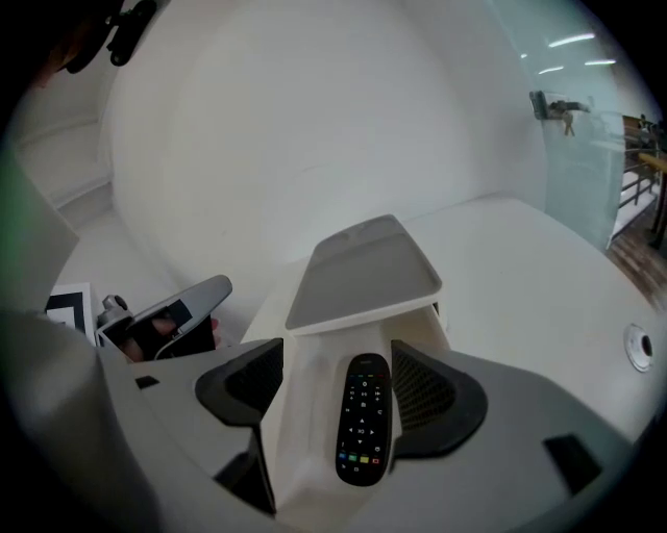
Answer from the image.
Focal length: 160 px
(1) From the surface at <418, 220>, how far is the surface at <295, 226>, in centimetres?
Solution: 38.6 centimetres
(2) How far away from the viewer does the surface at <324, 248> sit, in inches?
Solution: 13.8 inches
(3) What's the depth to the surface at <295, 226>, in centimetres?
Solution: 51.1 centimetres
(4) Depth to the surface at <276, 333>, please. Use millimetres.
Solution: 322 millimetres
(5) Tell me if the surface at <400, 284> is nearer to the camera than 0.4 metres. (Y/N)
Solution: Y
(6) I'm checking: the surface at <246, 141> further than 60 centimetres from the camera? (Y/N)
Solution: N
